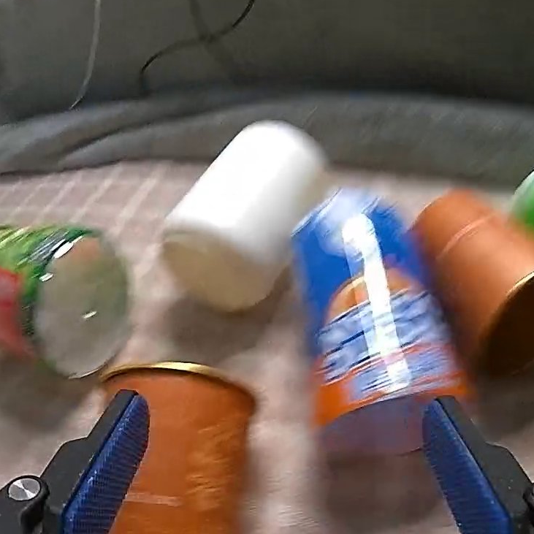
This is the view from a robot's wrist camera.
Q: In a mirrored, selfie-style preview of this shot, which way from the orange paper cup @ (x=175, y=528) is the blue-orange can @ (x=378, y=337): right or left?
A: left
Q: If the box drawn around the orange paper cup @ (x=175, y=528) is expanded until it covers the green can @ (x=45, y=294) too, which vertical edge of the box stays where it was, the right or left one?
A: right
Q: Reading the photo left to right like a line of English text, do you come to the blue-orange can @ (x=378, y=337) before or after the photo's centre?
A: after
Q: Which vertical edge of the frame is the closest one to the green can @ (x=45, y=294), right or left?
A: left
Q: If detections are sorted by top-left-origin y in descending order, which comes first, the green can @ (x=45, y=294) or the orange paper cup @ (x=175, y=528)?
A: the orange paper cup
